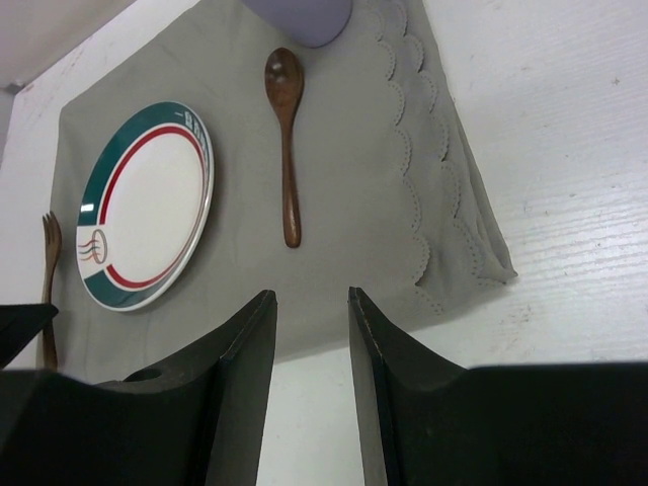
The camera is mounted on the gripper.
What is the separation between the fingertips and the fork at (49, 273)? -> about 42.9 cm
